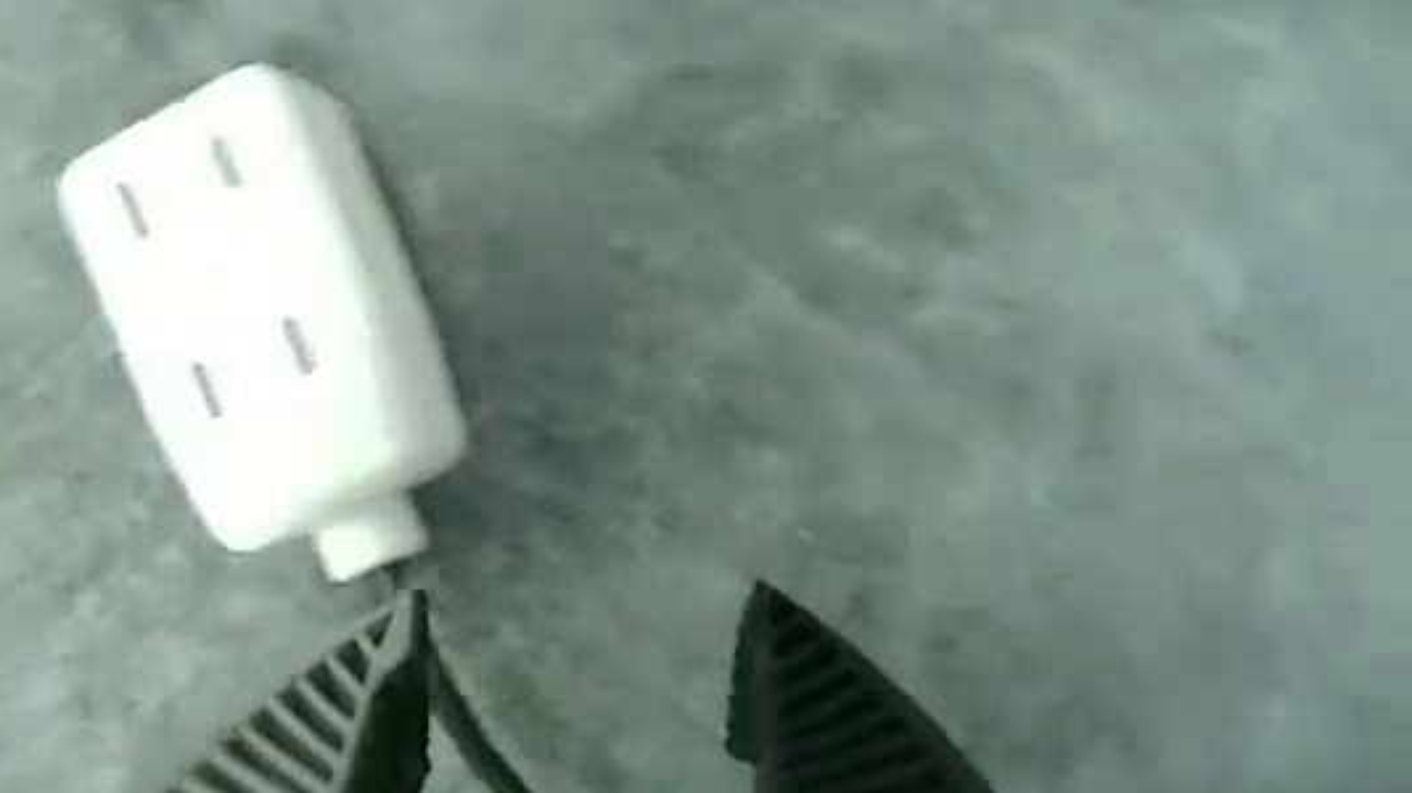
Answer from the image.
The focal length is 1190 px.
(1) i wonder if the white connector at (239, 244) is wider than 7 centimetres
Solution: No
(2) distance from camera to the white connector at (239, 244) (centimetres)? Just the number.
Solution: 13.4
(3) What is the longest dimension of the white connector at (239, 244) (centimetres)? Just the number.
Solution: 5.7
